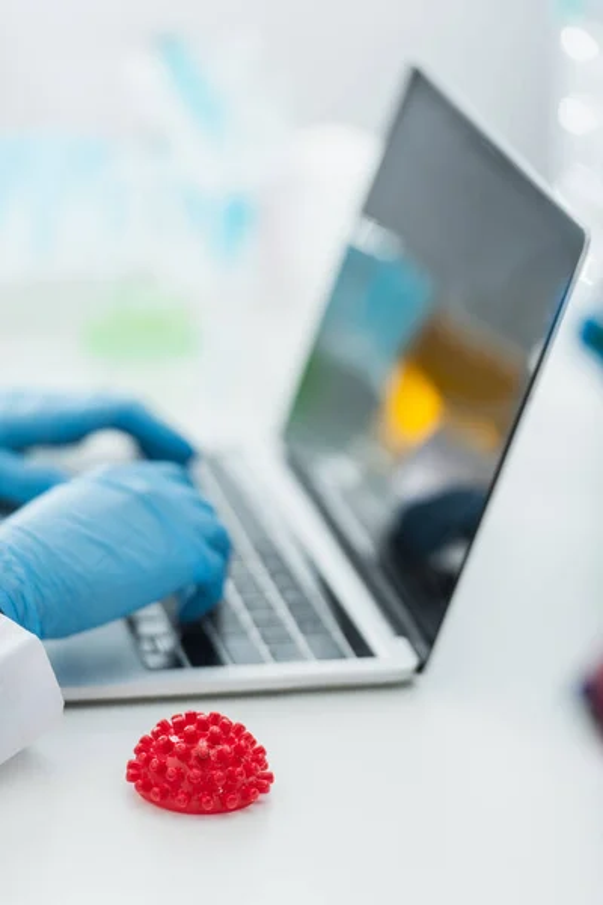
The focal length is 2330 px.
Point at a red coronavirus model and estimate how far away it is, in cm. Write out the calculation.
Position in the image: (199, 765)
Edge pixels: (128, 762), (273, 776)
Apparent size = √((273 - 128)² + (776 - 762)²) = 146 px
Physical size ≈ 5.9 cm
Distance from the camera = focal length · physical size / apparent size = 2330 · 5.9 / 146 = 94.2 cm
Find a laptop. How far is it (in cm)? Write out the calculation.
Position in the image: (373, 436)
Edge pixels: (228, 690), (517, 165)
Apparent size = √((517 - 228)² + (690 - 165)²) = 599 px
Physical size ≈ 29.4 cm
Distance from the camera = focal length · physical size / apparent size = 2330 · 29.4 / 599 = 114.4 cm
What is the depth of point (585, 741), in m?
1.008
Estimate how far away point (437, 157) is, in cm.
120.0
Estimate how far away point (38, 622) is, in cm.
99.3
